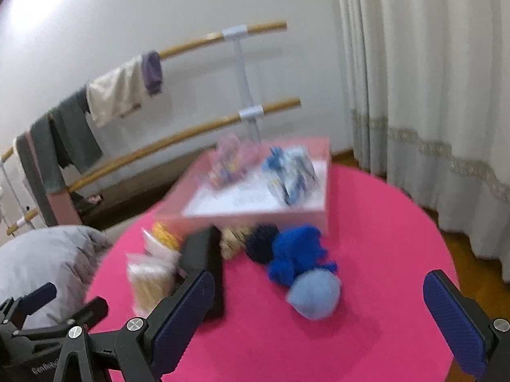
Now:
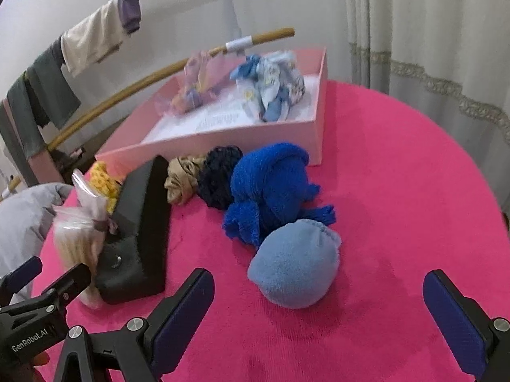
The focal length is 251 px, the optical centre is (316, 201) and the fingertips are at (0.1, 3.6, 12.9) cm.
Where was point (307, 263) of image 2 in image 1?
[323, 292]
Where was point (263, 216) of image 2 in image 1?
[294, 267]
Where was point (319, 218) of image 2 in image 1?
[327, 268]
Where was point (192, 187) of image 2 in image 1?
[241, 248]
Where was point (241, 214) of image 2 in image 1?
[281, 267]
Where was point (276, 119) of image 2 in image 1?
[296, 202]
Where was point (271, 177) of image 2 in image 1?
[300, 246]
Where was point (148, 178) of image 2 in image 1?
[208, 241]
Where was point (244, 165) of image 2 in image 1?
[280, 237]
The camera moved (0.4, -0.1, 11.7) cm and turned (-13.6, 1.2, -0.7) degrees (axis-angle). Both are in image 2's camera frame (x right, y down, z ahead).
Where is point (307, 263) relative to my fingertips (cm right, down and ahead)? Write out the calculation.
In image 1: (323, 292)
Lens distortion: too large to triangulate
Estimated depth ≈ 12.4 cm
Right of the camera = (x - centre x) * depth / focal length = (307 - 316) * 12.4 / 251 = -0.4 cm
Down from the camera = (y - centre y) * depth / focal length = (263 - 201) * 12.4 / 251 = 3.1 cm
Offset = (right, down, depth) - fingertips = (-0.4, 3.1, 12.4) - (0.1, 3.6, 12.9) = (-0.5, -0.5, -0.5) cm
Would closing now pinch that exact spot? yes
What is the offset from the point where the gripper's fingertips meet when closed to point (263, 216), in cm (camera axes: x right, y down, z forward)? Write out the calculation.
In image 1: (294, 267)
Lens distortion: small
Corrected for the turn = (294, 267) rotated by (13.6, -1.2, 0.7) degrees = (289, 206)
Parallax in x = 289 - 263 = 26 px
Pixels from centre = 289 - 316 = -27 px
Depth = (focal length * move right - pixels from centre * move ahead) / parallax = (251 * 0.4 - (-27) * 11.7) / 26 = (100.4 - (-315.9)) / 26 = 416.3 / 26 = 16.0 cm
Right of the camera = (x - centre x) * depth / focal length = (263 - 316) * 16.0 / 251 = -3.4 cm
Down from the camera = (y - centre y) * depth / focal length = (216 - 201) * 16.0 / 251 = 1.0 cm
Offset = (right, down, depth) - fingertips = (-3.4, 1.0, 16.0) - (0.1, 3.6, 12.9) = (-3.5, -2.6, 3.1) cm
Would closing now pinch that exact spot? no
